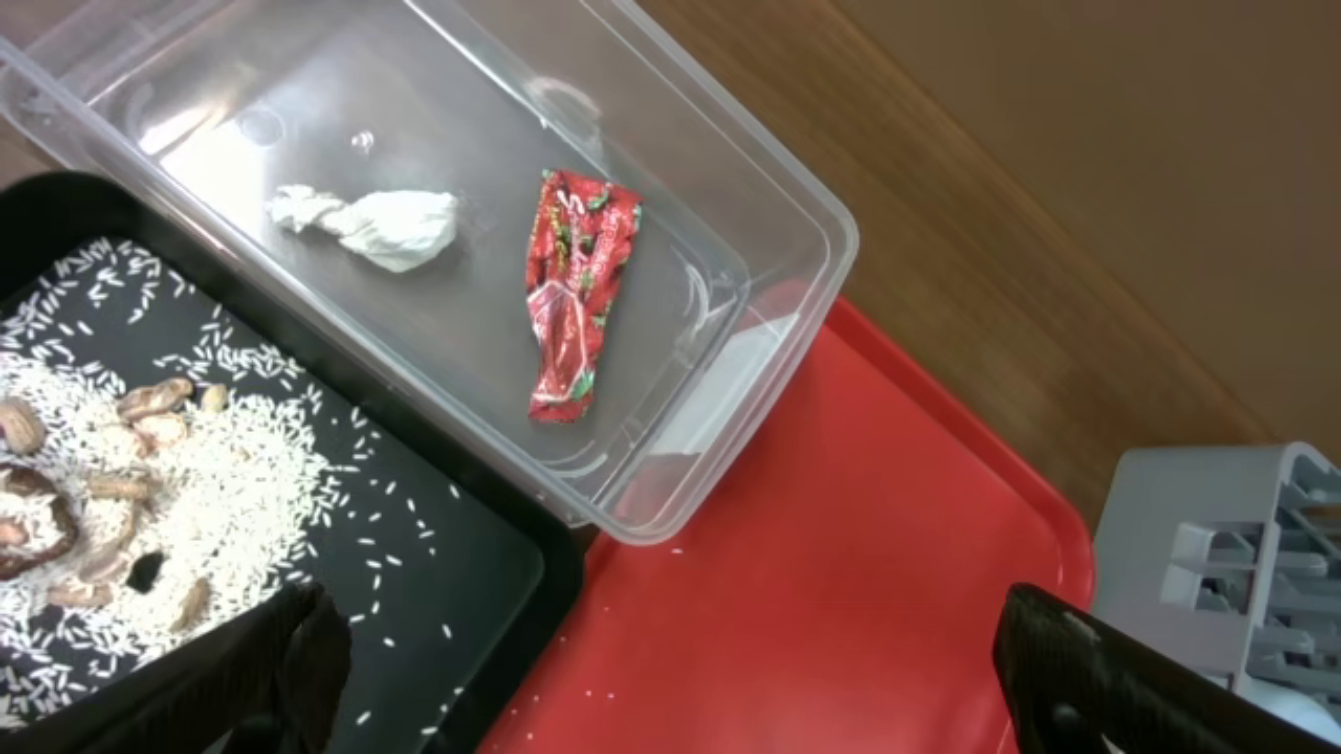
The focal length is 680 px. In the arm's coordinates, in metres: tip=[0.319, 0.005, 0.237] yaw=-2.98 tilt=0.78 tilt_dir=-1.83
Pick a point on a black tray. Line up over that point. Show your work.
Black tray: at (495, 587)
Spot straight below the gripper: (471, 566)
Offset right in the picture: about 0.012 m
Offset up in the picture: about -0.010 m
Picture right, in the arm's axes = (cos(yaw), sin(yaw)) = (cos(-2.98), sin(-2.98)) = (-0.987, -0.161)
Picture up, in the arm's axes = (-sin(yaw), cos(yaw)) = (0.161, -0.987)
Move = offset right * picture right + offset up * picture up = 0.012 * (-0.987, -0.161) + (-0.010) * (0.161, -0.987) = (-0.013, 0.008) m
Goal = tip + move = (0.319, 0.005) + (-0.013, 0.008) = (0.306, 0.013) m
Length of the move = sqrt((-0.013)^2 + 0.008^2) = 0.015 m
Lined up to begin with (within 0.02 m)? 0.015 < 0.02, so yes
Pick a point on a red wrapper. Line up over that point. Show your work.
Red wrapper: at (589, 216)
Spot straight below the gripper: (471, 566)
Offset right in the picture: about 0.047 m
Offset up in the picture: about 0.180 m
Picture right, in the arm's axes = (cos(yaw), sin(yaw)) = (cos(-2.98), sin(-2.98)) = (-0.987, -0.161)
Picture up, in the arm's axes = (-sin(yaw), cos(yaw)) = (0.161, -0.987)
Move = offset right * picture right + offset up * picture up = 0.047 * (-0.987, -0.161) + 0.180 * (0.161, -0.987) = (-0.017, -0.185) m
Goal = tip + move = (0.319, 0.005) + (-0.017, -0.185) = (0.302, -0.180) m
Length of the move = sqrt((-0.017)^2 + (-0.185)^2) = 0.186 m
Lined up to begin with (within 0.02 m)? 0.186 >= 0.02, so no
